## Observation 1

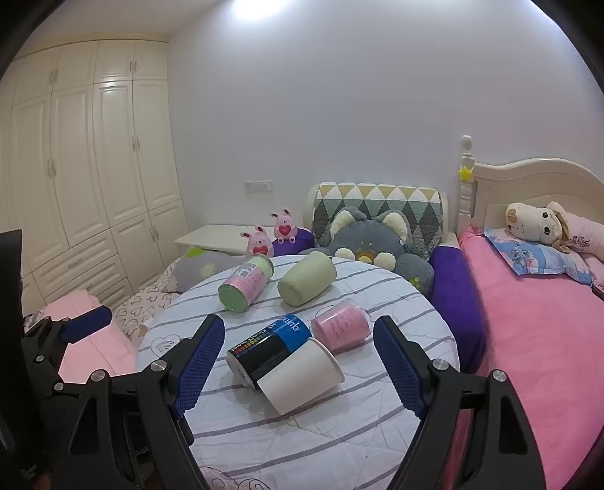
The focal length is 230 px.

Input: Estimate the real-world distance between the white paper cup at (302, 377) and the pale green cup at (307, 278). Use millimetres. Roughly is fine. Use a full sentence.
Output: The 3D distance between the white paper cup at (302, 377) and the pale green cup at (307, 278) comes to 210 mm.
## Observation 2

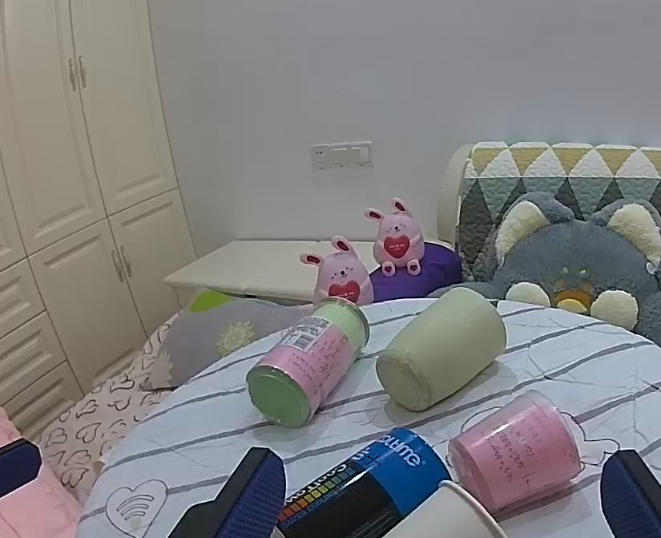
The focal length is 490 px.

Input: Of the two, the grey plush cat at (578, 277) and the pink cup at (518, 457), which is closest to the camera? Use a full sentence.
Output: Between the grey plush cat at (578, 277) and the pink cup at (518, 457), the one more in the foreground is the pink cup.
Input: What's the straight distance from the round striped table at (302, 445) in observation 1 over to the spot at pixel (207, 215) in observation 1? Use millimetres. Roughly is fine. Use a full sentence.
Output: The round striped table at (302, 445) in observation 1 and the spot at pixel (207, 215) in observation 1 are 1898 mm apart.
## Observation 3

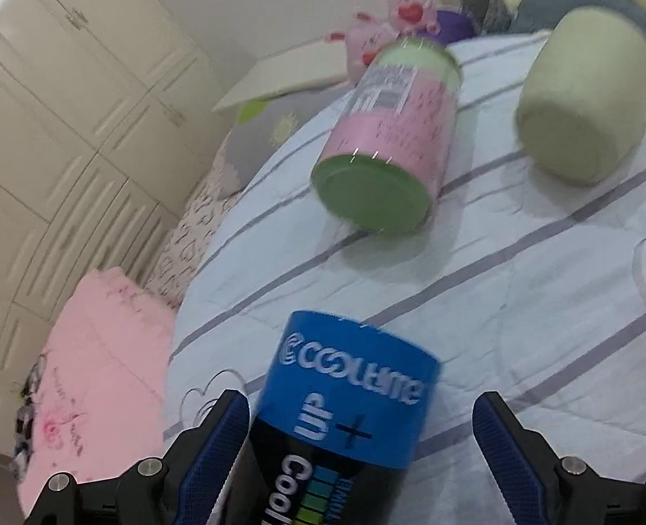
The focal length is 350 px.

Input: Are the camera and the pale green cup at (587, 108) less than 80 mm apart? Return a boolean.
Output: False
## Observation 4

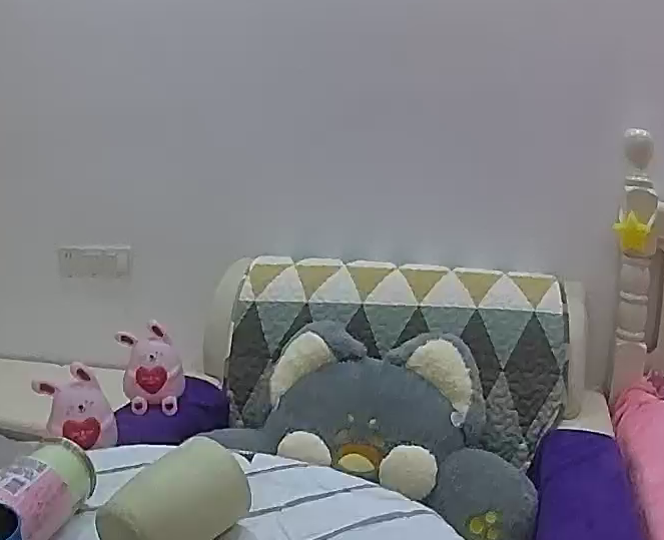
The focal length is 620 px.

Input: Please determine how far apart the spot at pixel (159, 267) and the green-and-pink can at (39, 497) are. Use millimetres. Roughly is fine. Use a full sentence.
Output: The spot at pixel (159, 267) and the green-and-pink can at (39, 497) sit about 1085 mm from each other.
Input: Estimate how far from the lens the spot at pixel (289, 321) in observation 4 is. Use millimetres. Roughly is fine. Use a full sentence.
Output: The distance between the lens and the spot at pixel (289, 321) in observation 4 is 1161 mm.
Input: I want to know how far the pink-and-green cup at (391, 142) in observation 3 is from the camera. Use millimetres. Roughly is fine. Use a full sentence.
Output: The camera's distance to the pink-and-green cup at (391, 142) in observation 3 comes out to 151 mm.
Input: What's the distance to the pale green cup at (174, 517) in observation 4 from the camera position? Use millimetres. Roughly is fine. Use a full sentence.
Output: In camera coordinates, the pale green cup at (174, 517) in observation 4 has a depth of 386 mm.
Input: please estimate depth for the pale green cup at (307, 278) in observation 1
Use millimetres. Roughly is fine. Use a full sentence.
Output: The distance from the camera to the pale green cup at (307, 278) in observation 1 is 415 mm.
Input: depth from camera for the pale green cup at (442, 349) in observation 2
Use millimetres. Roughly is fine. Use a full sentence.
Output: Along the camera's viewing axis, the pale green cup at (442, 349) in observation 2 is 384 mm out.
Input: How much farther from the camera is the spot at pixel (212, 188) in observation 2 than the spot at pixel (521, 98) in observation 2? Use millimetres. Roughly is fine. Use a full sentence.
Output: Compared with the spot at pixel (521, 98) in observation 2, the spot at pixel (212, 188) in observation 2 is farther from the lens by 843 mm.
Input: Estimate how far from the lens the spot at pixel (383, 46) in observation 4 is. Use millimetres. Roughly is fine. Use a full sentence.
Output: The spot at pixel (383, 46) in observation 4 lies at roughly 1198 mm from the camera.
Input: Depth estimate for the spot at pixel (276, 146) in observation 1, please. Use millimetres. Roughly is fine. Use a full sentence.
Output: The picture puts the spot at pixel (276, 146) in observation 1 at a depth of 1304 mm.
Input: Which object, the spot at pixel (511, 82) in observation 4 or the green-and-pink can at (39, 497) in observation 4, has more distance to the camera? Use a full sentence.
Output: Checking the spot at pixel (511, 82) in observation 4 against the green-and-pink can at (39, 497) in observation 4, the farther from the camera turns out to be the spot at pixel (511, 82) in observation 4.
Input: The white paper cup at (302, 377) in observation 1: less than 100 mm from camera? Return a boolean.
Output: False
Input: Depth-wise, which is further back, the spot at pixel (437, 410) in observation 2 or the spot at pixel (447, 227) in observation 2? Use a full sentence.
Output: Of the pair the spot at pixel (437, 410) in observation 2 and the spot at pixel (447, 227) in observation 2, the one farther out is the spot at pixel (447, 227) in observation 2.
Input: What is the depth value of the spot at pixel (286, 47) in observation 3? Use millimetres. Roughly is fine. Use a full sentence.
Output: The z-distance from the camera to the spot at pixel (286, 47) in observation 3 is 1347 mm.
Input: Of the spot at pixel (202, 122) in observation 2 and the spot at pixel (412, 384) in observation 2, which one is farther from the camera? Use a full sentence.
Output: When the spot at pixel (412, 384) in observation 2 and the spot at pixel (202, 122) in observation 2 are compared by camera distance, the farther is the spot at pixel (202, 122) in observation 2.
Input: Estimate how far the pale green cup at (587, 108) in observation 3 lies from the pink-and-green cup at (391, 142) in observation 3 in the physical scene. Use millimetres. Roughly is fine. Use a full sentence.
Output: Going straight from the pink-and-green cup at (391, 142) in observation 3 to the pale green cup at (587, 108) in observation 3 covers 94 mm.
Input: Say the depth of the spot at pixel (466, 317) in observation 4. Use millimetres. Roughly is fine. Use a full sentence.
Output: Along the camera's viewing axis, the spot at pixel (466, 317) in observation 4 is 1090 mm out.
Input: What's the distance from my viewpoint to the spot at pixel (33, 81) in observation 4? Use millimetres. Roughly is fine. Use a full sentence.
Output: The spot at pixel (33, 81) in observation 4 lies at roughly 1449 mm from the camera.
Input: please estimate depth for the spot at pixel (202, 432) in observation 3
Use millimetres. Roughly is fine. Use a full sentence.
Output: The spot at pixel (202, 432) in observation 3 lies at roughly 85 mm from the camera.
